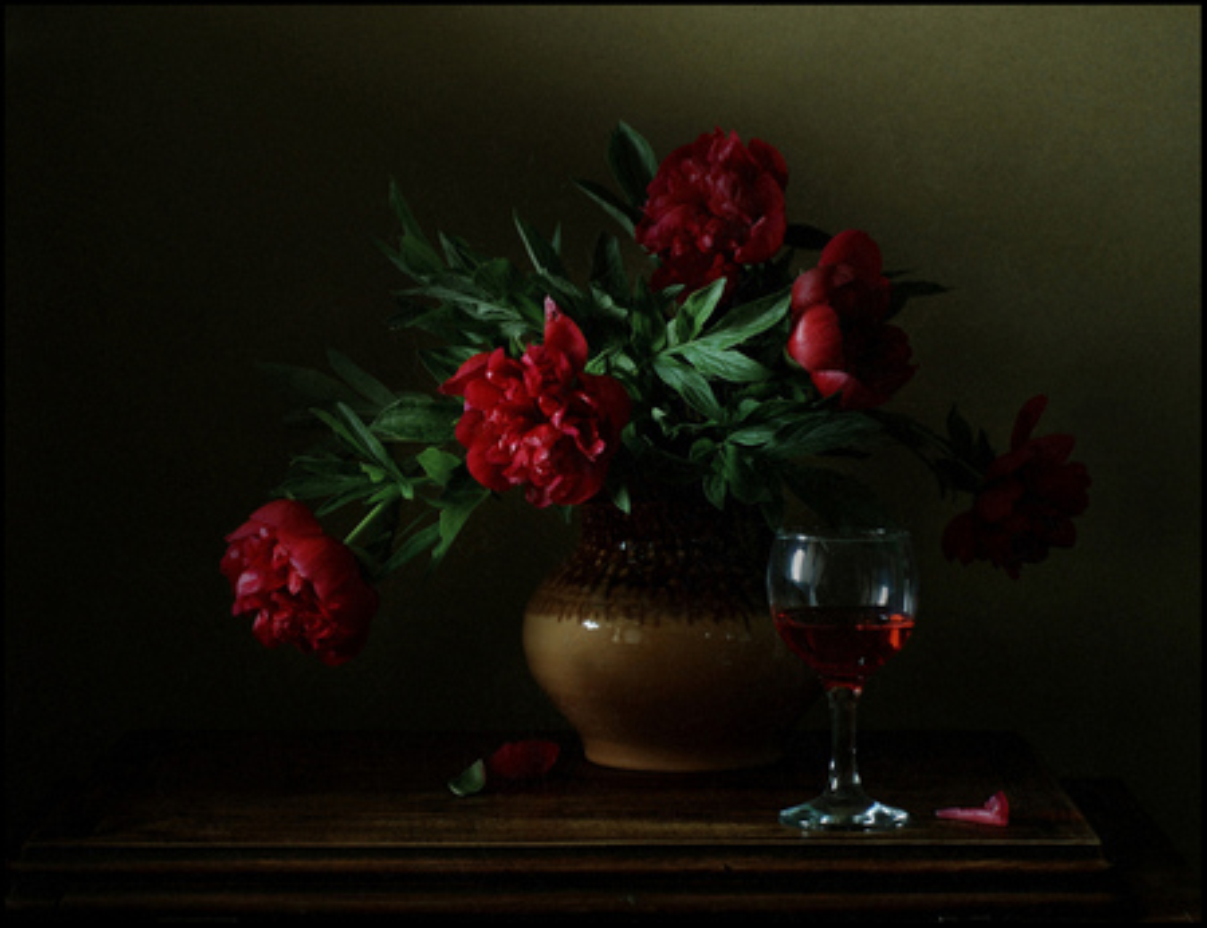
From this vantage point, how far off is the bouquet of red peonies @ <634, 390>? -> 1.30 m
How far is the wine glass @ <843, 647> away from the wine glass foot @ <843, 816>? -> 0.09 m
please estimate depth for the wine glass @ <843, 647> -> 1.24 m
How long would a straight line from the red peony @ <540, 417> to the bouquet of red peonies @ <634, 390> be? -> 0.10 m
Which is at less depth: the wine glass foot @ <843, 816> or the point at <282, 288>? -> the wine glass foot @ <843, 816>
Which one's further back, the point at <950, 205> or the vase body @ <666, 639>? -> the point at <950, 205>
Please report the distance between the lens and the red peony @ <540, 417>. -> 1.22 m
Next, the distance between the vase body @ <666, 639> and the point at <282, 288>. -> 0.46 m
